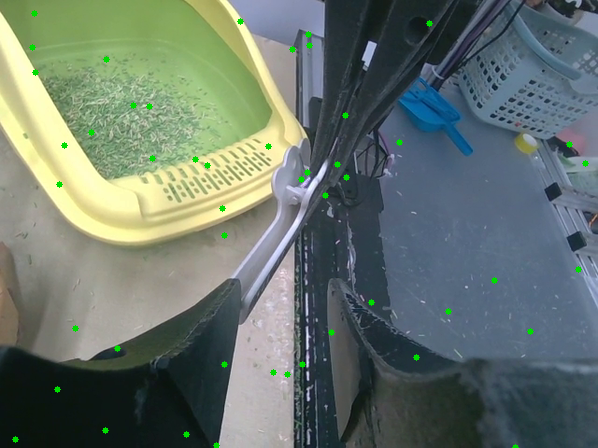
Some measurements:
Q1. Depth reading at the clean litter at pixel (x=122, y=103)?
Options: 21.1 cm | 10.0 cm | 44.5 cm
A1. 44.5 cm

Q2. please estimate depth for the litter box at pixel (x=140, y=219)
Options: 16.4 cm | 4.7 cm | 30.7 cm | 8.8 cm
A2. 30.7 cm

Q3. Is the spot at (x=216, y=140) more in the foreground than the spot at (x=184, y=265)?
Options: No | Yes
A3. No

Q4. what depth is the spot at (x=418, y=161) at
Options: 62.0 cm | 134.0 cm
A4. 62.0 cm

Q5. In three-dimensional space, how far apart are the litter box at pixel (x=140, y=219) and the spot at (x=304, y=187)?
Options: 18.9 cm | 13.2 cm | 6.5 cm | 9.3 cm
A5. 18.9 cm

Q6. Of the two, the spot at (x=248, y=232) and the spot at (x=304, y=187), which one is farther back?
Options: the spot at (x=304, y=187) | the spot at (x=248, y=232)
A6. the spot at (x=248, y=232)

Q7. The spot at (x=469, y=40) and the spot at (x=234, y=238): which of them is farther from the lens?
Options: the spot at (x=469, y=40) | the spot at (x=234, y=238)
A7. the spot at (x=469, y=40)

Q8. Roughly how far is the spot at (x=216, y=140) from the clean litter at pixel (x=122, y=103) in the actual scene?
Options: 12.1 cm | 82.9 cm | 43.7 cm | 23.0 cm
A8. 12.1 cm

